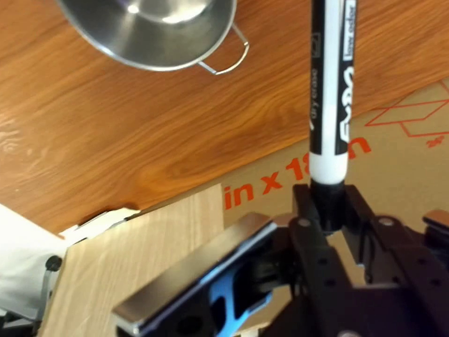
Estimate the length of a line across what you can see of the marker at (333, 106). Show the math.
Physical size ≈ 1.6 cm
Edge pixels: (310, 106), (350, 106)
Size in the image = 350 - 310 = 40 px
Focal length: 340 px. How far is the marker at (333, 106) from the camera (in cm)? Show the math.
Distance = focal length · physical size / size in the image = 340 · 1.6 / 40 = 13.6 cm
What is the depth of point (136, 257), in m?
0.369
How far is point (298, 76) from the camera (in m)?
0.303
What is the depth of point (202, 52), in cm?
21.3
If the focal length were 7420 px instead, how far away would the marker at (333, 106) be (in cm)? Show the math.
Distance = focal length · physical size / size in the image = 7420 · 1.6 / 40 = 296.8 cm
